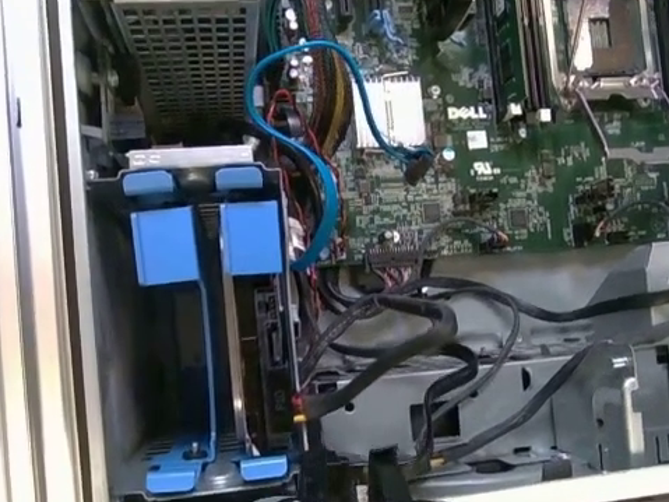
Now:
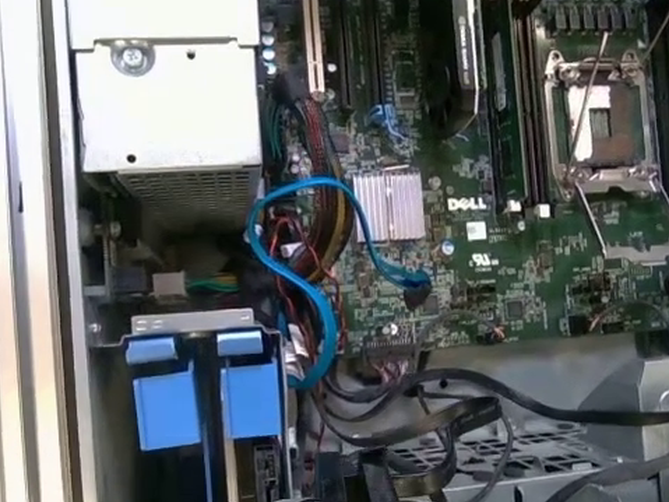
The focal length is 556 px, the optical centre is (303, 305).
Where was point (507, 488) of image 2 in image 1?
[514, 369]
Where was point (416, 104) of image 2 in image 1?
[415, 13]
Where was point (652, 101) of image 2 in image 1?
[652, 12]
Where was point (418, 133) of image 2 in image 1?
[416, 42]
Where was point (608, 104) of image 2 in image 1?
[607, 14]
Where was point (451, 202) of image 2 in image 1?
[451, 110]
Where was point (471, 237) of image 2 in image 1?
[472, 145]
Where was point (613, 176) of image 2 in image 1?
[614, 84]
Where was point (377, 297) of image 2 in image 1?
[379, 204]
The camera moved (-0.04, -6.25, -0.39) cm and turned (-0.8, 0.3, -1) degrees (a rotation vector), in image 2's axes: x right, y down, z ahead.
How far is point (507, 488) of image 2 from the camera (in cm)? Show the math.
Same point in image 1: (514, 369)
Lens distortion: small
Corrected for the turn = (514, 369) rotated by (0.8, -0.3, 1) degrees = (509, 365)
Parallax in y = 365 - 488 = -123 px
Pixels from centre = 365 - 305 = 60 px
Depth = (focal length * move down - pixels from centre * move ahead) / parallax = (556 * (-6.25) - 60 * (-0.39)) / (-123) = (-3475 - (-23.4)) / (-123) = -3451.6 / (-123) = 28.1 cm
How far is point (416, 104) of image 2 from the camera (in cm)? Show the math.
Same point in image 1: (415, 13)
Lens distortion: small
Corrected for the turn = (415, 13) rotated by (0.8, -0.3, 1) degrees = (418, 5)
Parallax in y = 5 - 104 = -99 px
Pixels from centre = 5 - 305 = -300 px
Depth = (focal length * move down - pixels from centre * move ahead) / parallax = (556 * (-6.25) - (-300) * (-0.39)) / (-99) = (-3475 - 117) / (-99) = -3592 / (-99) = 36.3 cm
